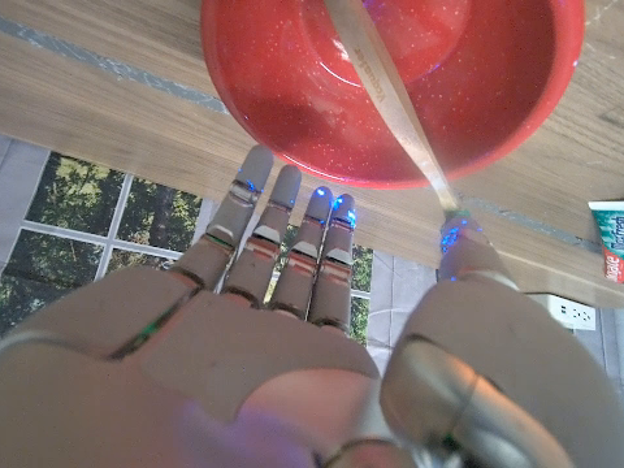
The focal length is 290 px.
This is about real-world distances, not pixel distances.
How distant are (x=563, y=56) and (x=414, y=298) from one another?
51.6cm

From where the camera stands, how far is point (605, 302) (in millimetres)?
579

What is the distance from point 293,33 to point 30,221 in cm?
48.5

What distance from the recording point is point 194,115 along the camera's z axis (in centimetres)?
28.9

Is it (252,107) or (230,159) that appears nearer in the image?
(252,107)

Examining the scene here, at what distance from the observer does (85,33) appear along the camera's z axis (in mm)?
225

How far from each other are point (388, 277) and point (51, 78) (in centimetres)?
53.9

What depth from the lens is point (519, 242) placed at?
400 mm

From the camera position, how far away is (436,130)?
0.197 metres

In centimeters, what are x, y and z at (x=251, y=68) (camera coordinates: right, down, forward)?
(-3.5, -8.9, 17.3)

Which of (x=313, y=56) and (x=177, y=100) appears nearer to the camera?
(x=313, y=56)

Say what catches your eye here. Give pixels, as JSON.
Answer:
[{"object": "brush", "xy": [393, 105]}]

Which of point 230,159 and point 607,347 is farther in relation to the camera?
point 607,347

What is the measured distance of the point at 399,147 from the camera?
0.699 feet

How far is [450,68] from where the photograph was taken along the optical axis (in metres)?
0.177

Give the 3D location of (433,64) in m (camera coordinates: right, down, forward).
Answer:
(0.074, -0.096, 0.181)

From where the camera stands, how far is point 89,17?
0.211 meters

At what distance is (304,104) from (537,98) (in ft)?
0.445
